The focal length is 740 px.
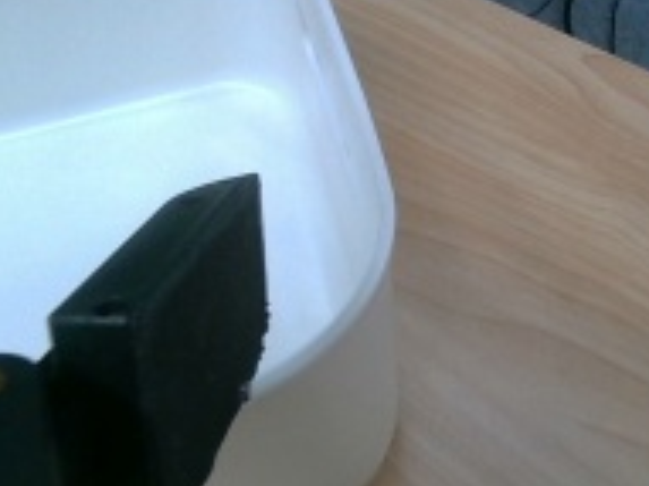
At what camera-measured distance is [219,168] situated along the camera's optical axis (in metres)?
0.28

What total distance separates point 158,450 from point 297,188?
201 mm

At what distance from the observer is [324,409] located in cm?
14.9

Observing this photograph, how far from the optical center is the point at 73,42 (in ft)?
0.94

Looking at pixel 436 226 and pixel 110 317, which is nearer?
pixel 110 317

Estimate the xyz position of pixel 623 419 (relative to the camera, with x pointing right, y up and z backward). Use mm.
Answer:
(84, -50, -200)

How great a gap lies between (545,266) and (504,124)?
0.07 metres

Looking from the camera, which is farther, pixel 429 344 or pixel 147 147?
pixel 147 147

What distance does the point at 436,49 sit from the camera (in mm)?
308

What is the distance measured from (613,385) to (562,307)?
0.03m

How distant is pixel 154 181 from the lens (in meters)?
0.28

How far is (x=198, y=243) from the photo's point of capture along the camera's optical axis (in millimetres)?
83

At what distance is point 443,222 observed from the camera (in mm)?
252

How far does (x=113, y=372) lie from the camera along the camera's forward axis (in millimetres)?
70

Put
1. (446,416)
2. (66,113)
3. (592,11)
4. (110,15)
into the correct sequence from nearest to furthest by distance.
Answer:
(446,416) → (110,15) → (66,113) → (592,11)

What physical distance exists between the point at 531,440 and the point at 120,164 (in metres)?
0.18

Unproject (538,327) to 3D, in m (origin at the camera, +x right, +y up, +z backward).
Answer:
(0.066, -0.026, -0.222)

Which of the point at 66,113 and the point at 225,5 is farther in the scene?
the point at 66,113

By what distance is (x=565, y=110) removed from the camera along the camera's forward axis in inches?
10.84

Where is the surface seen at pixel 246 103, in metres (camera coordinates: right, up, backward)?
(-0.030, 0.056, -0.302)

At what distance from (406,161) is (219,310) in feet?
0.64

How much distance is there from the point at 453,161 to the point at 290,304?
0.265 feet

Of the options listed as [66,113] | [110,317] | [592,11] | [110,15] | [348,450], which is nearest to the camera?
[110,317]
